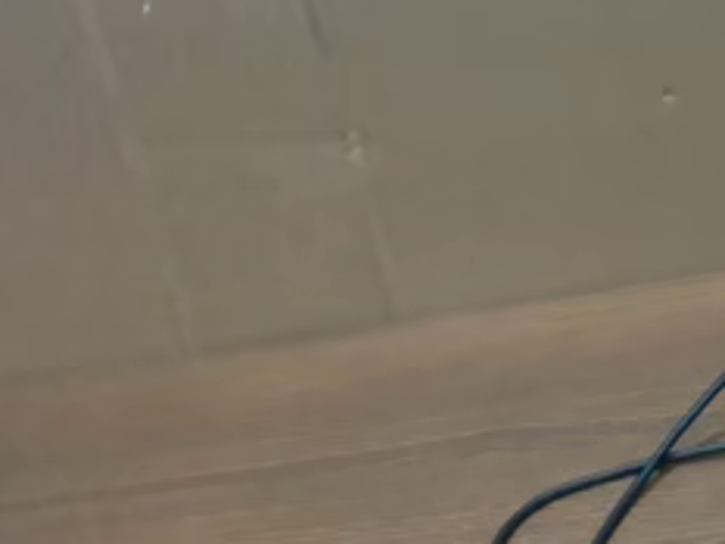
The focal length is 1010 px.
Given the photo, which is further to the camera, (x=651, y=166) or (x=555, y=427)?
(x=651, y=166)

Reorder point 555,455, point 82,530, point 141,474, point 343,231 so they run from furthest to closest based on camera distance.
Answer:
1. point 343,231
2. point 141,474
3. point 82,530
4. point 555,455

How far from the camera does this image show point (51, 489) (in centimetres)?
57.8

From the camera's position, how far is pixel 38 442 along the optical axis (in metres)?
0.641

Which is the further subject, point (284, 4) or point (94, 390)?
point (94, 390)

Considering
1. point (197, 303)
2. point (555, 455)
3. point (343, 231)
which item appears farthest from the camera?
point (197, 303)

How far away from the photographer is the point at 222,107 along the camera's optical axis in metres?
0.642

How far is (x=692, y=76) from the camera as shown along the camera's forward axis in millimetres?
565

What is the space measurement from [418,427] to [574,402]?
0.270 ft

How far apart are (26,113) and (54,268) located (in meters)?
0.104

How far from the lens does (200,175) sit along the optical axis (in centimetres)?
66.3

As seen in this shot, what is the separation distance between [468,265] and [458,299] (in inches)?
0.98

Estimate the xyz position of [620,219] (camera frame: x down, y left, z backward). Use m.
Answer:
(-0.033, -0.159, -0.605)

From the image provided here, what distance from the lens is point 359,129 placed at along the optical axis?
62.5 cm

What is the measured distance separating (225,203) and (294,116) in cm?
7.5

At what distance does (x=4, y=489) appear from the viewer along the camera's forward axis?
1.950ft

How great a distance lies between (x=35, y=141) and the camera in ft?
2.234

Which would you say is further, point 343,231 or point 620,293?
point 343,231

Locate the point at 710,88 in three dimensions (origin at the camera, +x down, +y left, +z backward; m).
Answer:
(-0.106, -0.201, -0.564)

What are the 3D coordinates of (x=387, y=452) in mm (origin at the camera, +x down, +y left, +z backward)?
(91, -14, -511)

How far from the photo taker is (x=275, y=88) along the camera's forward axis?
629 mm

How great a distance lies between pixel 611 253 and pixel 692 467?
0.216 metres

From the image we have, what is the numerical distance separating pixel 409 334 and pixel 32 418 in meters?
0.247
